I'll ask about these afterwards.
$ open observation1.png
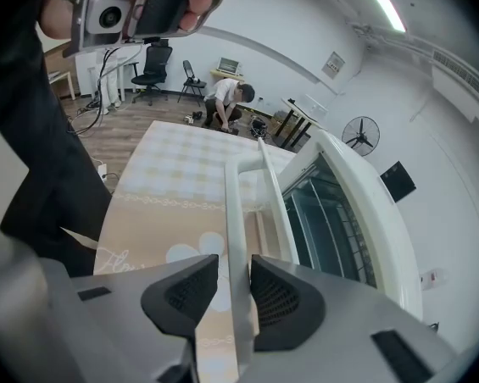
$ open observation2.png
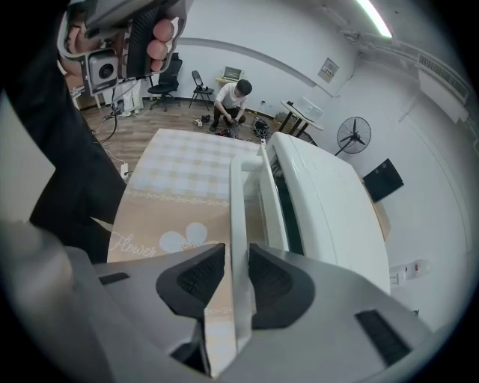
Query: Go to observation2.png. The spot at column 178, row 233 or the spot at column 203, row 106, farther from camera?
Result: the spot at column 203, row 106
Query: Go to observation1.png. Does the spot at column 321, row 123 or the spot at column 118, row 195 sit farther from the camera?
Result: the spot at column 321, row 123
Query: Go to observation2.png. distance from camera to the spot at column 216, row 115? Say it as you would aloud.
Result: five feet
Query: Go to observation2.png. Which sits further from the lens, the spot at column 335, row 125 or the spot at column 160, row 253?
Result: the spot at column 335, row 125
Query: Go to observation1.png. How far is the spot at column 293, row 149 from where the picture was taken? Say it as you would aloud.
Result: eight feet
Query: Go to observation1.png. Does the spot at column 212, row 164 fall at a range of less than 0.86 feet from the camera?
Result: no
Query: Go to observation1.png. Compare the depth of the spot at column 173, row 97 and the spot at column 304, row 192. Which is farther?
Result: the spot at column 173, row 97
